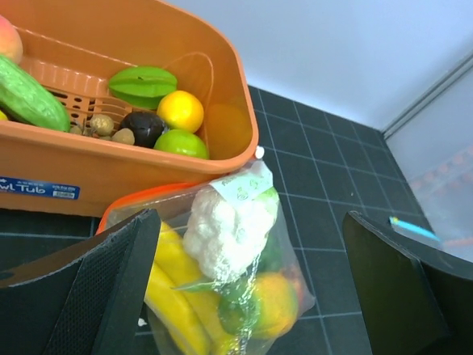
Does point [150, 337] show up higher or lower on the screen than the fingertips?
Point [150, 337] is lower in the picture.
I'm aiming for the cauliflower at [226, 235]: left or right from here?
Relative to my fingers, the cauliflower at [226, 235] is on my left.
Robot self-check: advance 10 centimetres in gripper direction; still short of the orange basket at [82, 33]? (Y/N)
Y.
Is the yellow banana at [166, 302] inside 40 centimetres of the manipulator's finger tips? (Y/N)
Y.
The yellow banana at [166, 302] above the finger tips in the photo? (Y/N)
N.
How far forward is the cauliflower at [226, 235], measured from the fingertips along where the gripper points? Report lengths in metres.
In the gripper's forward direction, the gap from the tips to the cauliflower at [226, 235] measures 0.063 metres.
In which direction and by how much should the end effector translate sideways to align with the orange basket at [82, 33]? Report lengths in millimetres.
The sideways correction needed to align the end effector with the orange basket at [82, 33] is 233 millimetres left.
